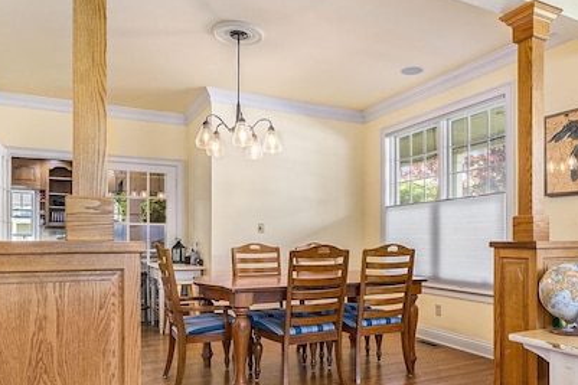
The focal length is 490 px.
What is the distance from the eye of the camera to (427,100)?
5041mm

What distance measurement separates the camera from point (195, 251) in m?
5.82

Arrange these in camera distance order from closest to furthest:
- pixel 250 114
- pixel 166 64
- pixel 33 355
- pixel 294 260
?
pixel 33 355 → pixel 294 260 → pixel 166 64 → pixel 250 114

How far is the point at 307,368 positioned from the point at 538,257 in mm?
2031

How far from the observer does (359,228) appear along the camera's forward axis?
238 inches

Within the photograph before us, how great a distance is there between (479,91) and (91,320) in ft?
12.7

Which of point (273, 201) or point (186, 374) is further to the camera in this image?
point (273, 201)

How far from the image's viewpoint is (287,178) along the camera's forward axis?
5690mm

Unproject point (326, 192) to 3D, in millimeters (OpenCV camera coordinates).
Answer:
(464, 8, 5885)

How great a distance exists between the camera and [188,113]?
618cm

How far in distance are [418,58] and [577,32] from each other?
141cm

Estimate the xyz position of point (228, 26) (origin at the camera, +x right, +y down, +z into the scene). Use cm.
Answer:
(-43, -120, 374)

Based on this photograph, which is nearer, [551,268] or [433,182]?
[551,268]

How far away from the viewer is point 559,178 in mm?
3480

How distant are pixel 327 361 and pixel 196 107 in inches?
130

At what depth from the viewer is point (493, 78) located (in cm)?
421

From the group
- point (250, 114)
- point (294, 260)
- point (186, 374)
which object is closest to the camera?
point (294, 260)

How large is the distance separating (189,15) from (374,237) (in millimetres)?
3366

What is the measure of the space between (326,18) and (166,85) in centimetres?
223

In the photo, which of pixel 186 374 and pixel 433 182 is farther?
pixel 433 182

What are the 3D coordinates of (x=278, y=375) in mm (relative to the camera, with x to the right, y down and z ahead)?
(-73, 1392, 3621)

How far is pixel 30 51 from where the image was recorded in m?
4.37

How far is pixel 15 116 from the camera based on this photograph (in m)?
5.67
